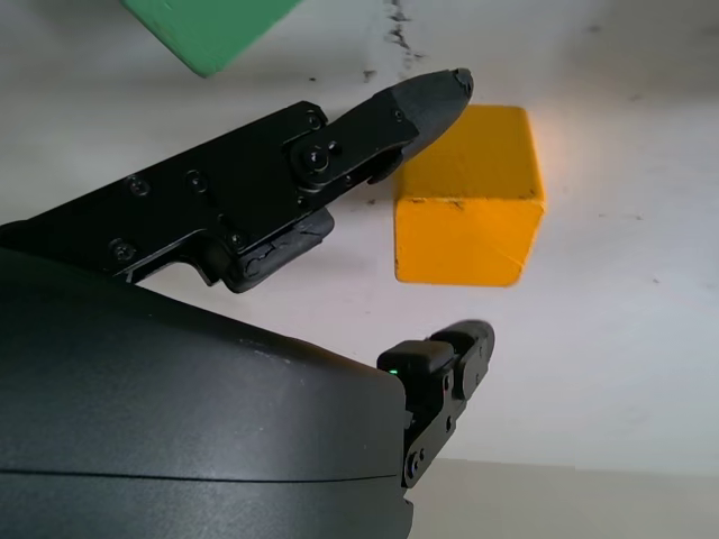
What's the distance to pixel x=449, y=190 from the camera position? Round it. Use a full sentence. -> The depth of pixel x=449, y=190 is 13 centimetres.
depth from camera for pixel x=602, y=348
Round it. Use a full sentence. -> Seen from the camera, pixel x=602, y=348 lies at a depth of 29 centimetres.
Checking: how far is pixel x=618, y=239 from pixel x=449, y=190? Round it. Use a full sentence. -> From pixel x=618, y=239 to pixel x=449, y=190 it is 12 centimetres.
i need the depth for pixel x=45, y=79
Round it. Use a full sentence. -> The z-distance from the camera to pixel x=45, y=79 is 17 centimetres.
